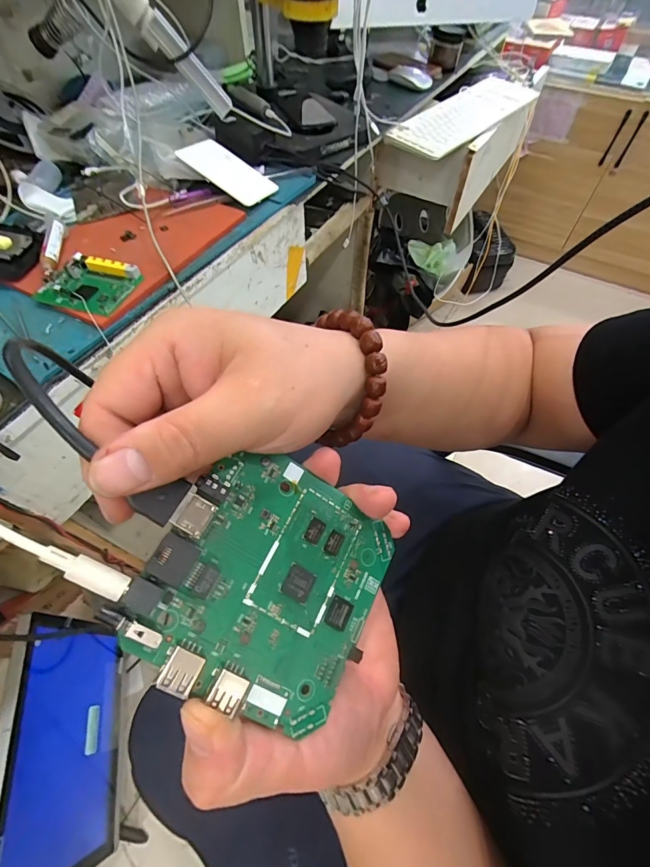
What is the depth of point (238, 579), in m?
0.16
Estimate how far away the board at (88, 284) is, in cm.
47.6
